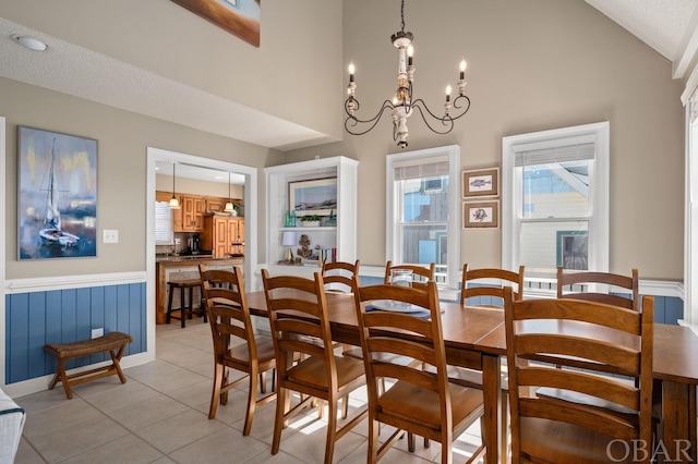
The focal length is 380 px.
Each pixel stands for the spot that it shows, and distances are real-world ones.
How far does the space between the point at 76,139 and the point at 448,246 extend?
143 inches

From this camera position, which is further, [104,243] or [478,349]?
[104,243]

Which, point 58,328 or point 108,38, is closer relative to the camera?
point 108,38

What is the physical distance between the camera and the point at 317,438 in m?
2.45

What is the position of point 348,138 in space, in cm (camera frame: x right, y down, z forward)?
(-1, -115, 473)

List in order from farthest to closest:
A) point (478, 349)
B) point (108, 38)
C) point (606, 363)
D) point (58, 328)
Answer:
1. point (58, 328)
2. point (108, 38)
3. point (478, 349)
4. point (606, 363)

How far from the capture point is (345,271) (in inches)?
186

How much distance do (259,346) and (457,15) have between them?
3.72 metres

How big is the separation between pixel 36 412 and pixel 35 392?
46 cm

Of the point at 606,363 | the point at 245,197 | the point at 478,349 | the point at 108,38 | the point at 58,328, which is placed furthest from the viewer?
the point at 245,197

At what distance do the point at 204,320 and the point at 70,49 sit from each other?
4123mm

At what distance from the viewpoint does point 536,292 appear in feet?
11.2

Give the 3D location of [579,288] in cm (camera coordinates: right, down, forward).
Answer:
(207, 50, 342)

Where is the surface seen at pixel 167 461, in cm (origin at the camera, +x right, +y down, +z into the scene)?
(-104, 132, 220)

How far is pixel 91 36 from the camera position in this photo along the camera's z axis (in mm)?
2586

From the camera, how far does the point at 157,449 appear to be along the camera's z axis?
7.63 feet

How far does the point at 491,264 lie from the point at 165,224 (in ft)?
24.6

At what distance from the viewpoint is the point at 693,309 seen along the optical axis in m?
2.50

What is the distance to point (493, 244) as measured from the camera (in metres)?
3.69

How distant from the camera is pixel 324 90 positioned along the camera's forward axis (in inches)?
179

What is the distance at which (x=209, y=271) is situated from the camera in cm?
259

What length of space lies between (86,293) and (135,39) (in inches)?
89.3

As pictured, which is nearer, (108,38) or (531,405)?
(531,405)
